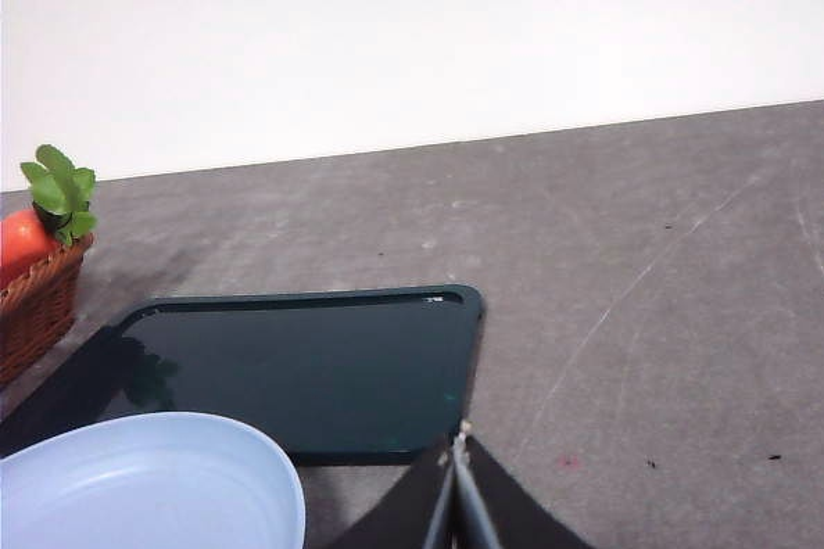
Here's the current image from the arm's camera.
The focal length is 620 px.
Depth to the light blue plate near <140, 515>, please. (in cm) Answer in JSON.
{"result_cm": 30}
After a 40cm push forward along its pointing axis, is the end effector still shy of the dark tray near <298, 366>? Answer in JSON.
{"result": false}
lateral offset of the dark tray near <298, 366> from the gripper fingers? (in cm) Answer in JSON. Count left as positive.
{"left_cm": 10}
